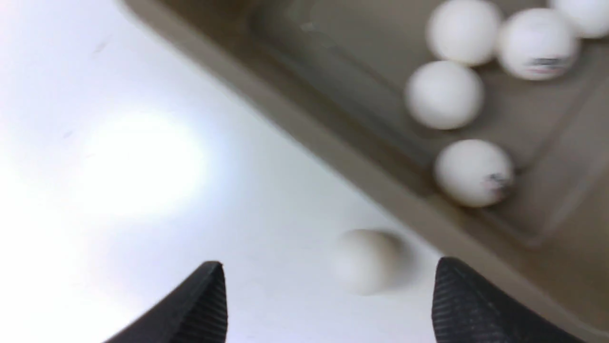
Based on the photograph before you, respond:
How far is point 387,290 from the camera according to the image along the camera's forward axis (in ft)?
0.918

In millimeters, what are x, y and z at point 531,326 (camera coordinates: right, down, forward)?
(40, 27, 80)

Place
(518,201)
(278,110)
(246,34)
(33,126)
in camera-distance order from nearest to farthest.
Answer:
(278,110)
(518,201)
(246,34)
(33,126)

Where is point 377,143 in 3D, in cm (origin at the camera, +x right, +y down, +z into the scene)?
(4.1, -2.3, 27.6)

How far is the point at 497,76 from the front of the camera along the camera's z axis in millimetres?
270

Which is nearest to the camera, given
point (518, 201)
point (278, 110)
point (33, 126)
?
point (278, 110)

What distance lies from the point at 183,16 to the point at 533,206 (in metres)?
0.227

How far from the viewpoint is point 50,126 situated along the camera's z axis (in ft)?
1.035

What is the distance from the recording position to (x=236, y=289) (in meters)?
0.294

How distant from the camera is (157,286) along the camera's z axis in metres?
0.303

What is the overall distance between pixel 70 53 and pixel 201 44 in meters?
0.167

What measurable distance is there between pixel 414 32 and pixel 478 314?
8.90 inches

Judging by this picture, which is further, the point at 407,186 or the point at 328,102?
the point at 328,102

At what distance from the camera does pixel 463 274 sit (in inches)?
4.00

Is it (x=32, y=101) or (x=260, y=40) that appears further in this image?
(x=32, y=101)

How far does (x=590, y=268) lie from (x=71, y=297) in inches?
13.54

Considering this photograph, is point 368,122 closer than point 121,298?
Yes

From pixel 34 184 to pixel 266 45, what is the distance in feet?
0.650

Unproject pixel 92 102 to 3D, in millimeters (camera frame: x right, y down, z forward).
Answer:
(-159, -55, 311)

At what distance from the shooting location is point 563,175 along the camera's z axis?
26.4cm

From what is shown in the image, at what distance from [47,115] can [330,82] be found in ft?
0.682

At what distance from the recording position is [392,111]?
0.916ft

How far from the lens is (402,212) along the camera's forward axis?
190 millimetres
